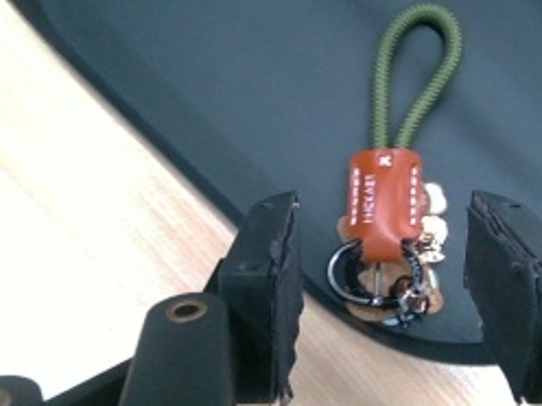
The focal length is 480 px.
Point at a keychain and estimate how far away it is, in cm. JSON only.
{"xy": [392, 228], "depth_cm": 16.6}
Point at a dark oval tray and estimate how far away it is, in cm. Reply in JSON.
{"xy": [217, 33], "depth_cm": 19.7}
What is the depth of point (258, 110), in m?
0.192
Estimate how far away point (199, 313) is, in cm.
6.9
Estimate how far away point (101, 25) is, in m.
0.200
